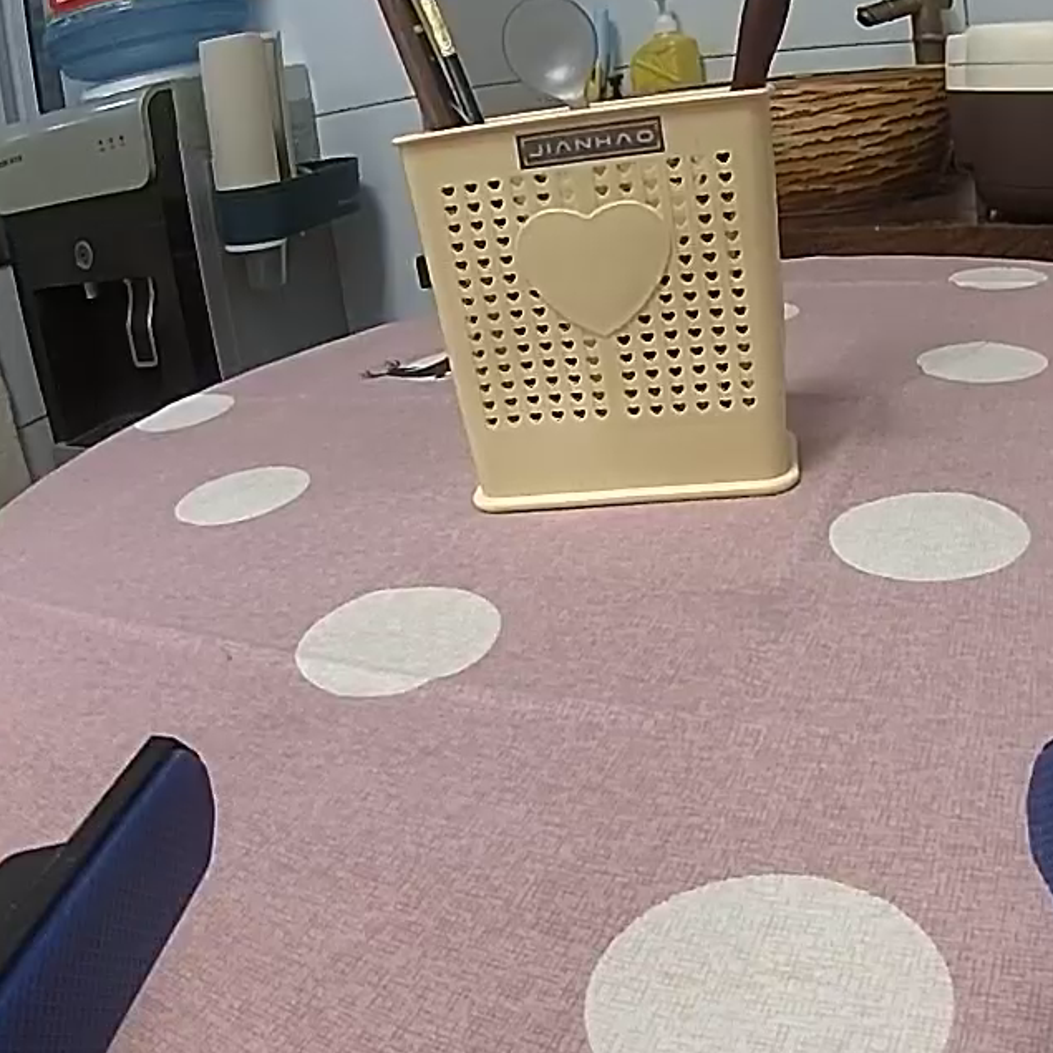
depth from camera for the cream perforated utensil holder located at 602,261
Approx. 37.2cm

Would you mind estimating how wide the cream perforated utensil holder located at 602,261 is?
Approx. 13.0cm

